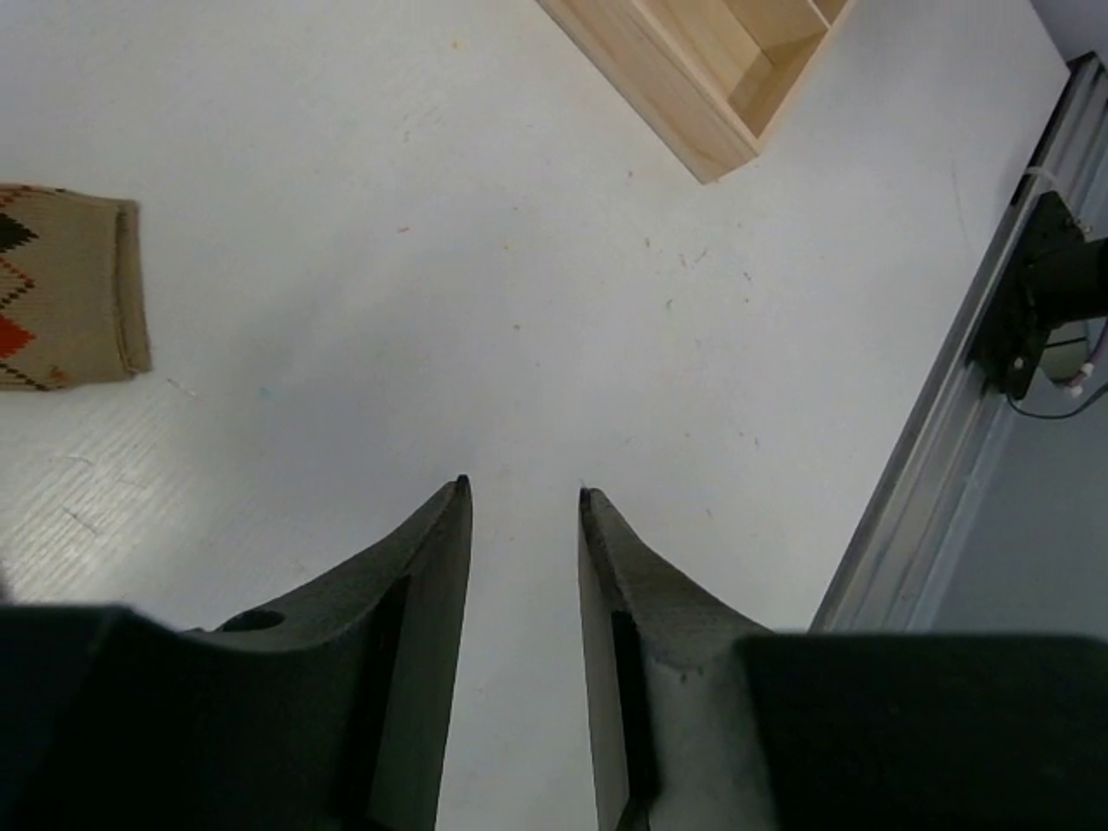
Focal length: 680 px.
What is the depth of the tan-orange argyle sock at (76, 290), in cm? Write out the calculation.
Actual span ≈ 7.5 cm
Endpoints: (76, 193), (76, 385)
Span in the image = 385 - 193 = 192 px
Depth = focal length × actual span / span in the image = 680 × 7.5 / 192 = 26.6 cm
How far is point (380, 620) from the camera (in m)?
0.076
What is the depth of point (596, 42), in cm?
37.4
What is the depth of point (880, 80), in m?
0.516
